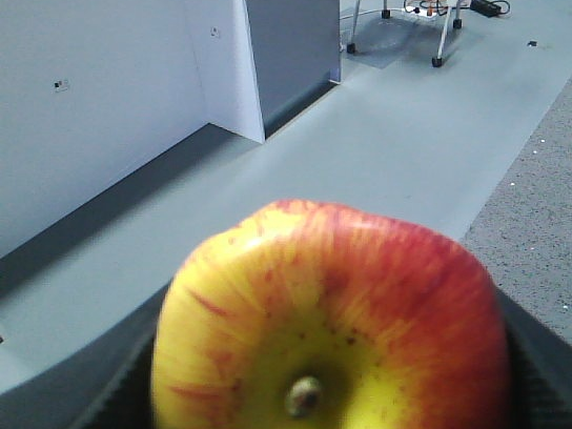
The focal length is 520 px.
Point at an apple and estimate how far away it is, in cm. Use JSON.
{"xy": [326, 328], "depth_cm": 8.5}
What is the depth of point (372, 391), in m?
0.086
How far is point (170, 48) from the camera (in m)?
2.050
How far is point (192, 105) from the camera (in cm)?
226.2
